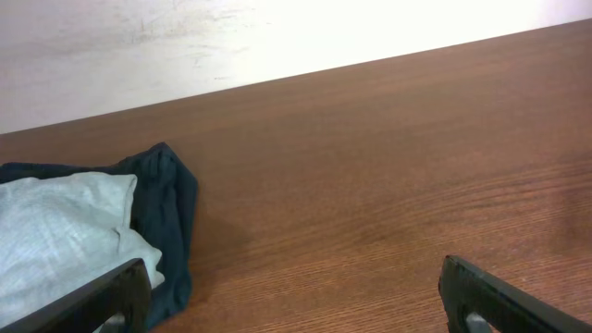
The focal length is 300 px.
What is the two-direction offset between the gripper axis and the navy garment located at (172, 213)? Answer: left 12.3 centimeters; down 9.9 centimeters
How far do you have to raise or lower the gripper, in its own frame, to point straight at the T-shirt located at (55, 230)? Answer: down 6.4 centimeters
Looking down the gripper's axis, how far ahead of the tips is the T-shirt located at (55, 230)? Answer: 10.2 centimeters
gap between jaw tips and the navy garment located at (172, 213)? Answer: 23.6 centimeters
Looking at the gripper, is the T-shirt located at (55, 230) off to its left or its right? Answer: left
